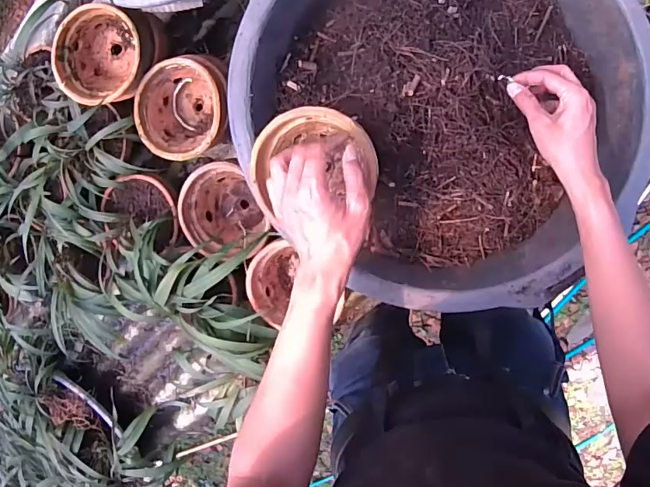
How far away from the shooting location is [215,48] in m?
0.763

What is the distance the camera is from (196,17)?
74.2 cm

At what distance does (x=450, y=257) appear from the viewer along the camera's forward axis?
0.636 meters

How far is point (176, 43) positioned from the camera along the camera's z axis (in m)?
0.764

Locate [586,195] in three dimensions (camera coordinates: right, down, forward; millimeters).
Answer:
(248, -47, 409)

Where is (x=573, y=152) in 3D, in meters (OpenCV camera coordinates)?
(0.236, -0.089, 0.409)

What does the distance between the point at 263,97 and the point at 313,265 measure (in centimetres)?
25.2

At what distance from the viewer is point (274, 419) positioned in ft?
1.430

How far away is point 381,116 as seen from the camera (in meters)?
0.566

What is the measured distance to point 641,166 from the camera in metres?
0.489

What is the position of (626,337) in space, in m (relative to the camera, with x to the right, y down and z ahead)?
(0.278, 0.089, 0.376)

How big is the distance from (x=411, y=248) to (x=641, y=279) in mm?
314

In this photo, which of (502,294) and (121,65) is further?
(121,65)

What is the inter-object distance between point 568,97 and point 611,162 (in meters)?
0.189

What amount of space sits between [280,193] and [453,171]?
22.5 cm

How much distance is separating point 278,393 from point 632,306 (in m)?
0.350

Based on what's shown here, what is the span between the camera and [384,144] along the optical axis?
0.573 m

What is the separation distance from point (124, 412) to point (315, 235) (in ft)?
2.582

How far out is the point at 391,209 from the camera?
0.609 meters
